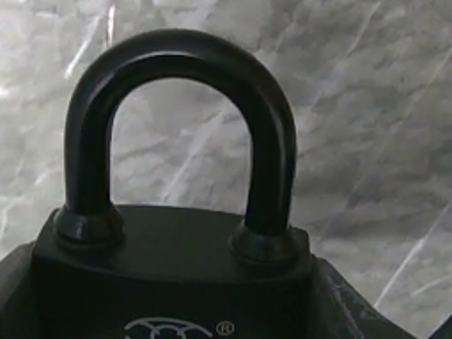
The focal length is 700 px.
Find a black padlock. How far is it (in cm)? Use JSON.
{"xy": [171, 307], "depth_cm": 12.4}
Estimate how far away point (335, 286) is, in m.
0.122
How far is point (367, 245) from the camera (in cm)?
28.6
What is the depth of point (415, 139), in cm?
26.8
